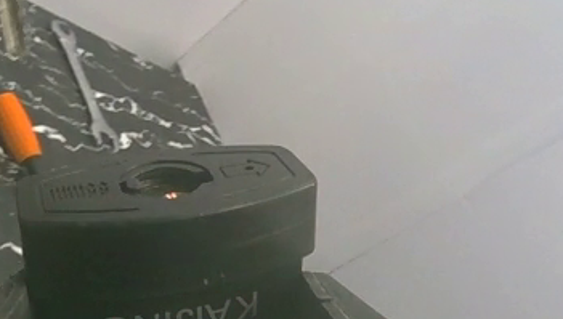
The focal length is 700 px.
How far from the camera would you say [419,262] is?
0.798 m

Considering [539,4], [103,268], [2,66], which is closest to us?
[103,268]

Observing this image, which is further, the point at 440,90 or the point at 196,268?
the point at 440,90

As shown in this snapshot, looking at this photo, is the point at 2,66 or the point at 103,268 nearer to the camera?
the point at 103,268

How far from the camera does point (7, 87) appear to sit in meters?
0.618

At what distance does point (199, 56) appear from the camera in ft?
3.376

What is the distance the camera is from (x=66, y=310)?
12.2cm

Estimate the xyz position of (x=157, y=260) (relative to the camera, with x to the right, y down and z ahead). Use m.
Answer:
(-0.022, 0.018, 0.120)

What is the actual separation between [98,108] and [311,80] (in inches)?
11.90

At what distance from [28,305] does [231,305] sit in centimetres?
3.8

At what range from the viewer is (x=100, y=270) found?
0.119 m

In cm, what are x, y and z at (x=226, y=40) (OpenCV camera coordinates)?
(-8.1, -17.0, 100.8)

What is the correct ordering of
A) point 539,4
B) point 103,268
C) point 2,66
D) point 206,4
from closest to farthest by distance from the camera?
1. point 103,268
2. point 2,66
3. point 539,4
4. point 206,4

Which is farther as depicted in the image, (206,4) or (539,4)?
(206,4)

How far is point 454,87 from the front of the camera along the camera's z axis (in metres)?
0.820

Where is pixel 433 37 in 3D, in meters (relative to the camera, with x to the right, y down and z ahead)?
(0.172, -0.140, 0.847)

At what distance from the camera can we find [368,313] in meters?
0.115

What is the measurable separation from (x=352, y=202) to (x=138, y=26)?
0.378 meters

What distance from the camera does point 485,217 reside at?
0.772 metres

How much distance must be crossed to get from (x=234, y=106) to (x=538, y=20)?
0.392m

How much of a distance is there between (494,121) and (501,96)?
2.7 cm

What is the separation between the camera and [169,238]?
119mm

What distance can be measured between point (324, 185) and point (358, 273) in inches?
4.64
